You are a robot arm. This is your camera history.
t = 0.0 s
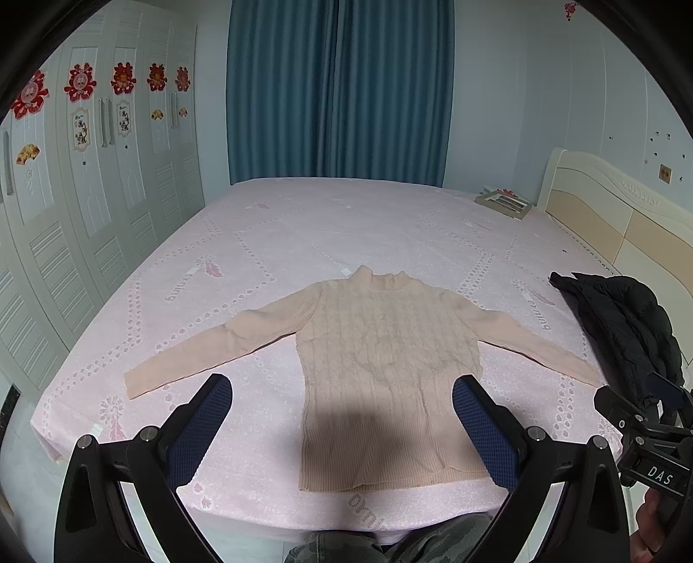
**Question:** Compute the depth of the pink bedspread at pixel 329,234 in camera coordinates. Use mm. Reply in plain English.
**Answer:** Roughly 896 mm.

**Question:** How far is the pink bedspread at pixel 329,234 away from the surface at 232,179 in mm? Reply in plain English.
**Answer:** ~1830 mm

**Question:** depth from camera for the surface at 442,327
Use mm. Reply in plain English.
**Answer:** Close to 556 mm.

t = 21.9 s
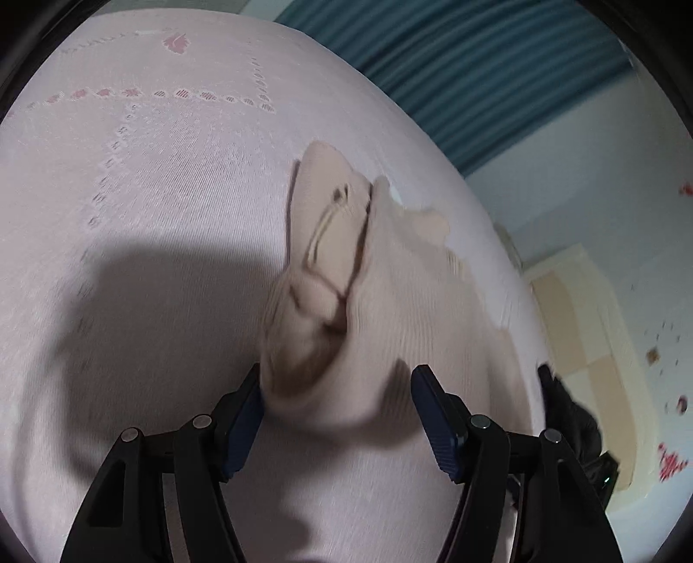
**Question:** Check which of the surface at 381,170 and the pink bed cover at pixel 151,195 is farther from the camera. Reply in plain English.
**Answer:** The surface at 381,170, I'd say.

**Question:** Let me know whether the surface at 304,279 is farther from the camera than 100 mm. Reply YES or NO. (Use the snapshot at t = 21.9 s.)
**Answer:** YES

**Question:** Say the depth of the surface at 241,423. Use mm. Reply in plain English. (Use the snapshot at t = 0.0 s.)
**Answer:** Close to 364 mm.

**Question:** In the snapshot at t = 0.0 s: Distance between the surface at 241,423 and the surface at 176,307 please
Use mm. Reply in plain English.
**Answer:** 372 mm

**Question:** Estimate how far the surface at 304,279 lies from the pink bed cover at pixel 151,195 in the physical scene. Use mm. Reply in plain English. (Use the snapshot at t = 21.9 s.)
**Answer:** About 95 mm.

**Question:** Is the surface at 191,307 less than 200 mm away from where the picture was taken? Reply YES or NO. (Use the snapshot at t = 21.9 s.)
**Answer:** YES

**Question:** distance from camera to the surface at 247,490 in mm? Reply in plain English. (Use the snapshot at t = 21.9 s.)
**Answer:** The depth is 80 mm.

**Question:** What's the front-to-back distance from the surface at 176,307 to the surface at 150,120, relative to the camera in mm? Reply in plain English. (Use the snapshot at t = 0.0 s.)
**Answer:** By about 661 mm.

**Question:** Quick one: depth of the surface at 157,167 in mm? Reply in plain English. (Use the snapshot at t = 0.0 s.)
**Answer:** I'd say 1489 mm.

